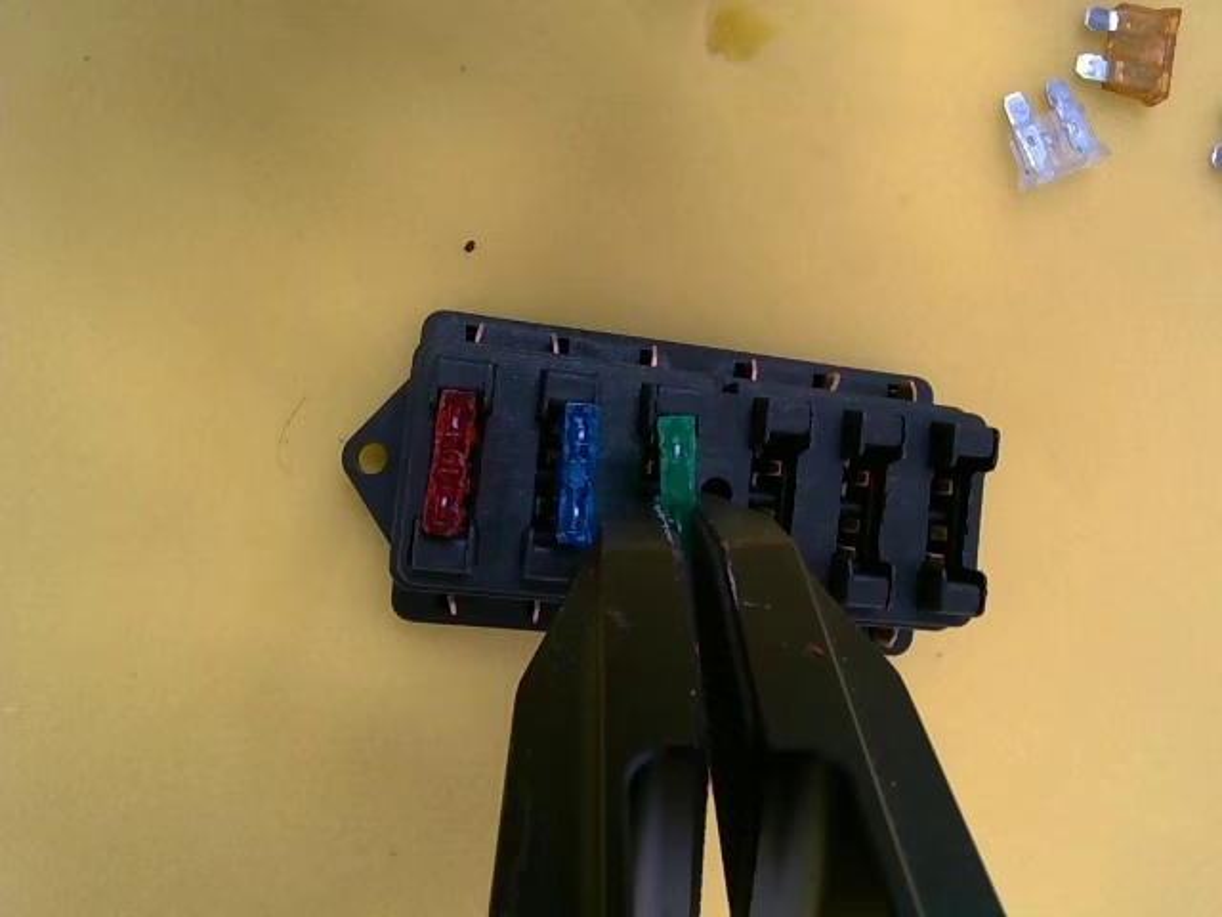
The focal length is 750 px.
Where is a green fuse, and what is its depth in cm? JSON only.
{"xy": [674, 461], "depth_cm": 10.5}
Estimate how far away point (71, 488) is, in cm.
12.0
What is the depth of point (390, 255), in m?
0.128
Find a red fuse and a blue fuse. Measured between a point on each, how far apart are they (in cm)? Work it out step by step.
Red fuse: at (451, 465), depth ≈ 10.6 cm
Blue fuse: at (579, 480), depth ≈ 10.7 cm
Offset across the image ≈ 1.8 cm
Depth offset = 10.7 − 10.6 = 0.1 cm
Straight-line distance = √(offset across the image² + depth offset²) = √(1.8² + 0.1²) = 1.8 cm
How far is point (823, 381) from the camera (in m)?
0.135
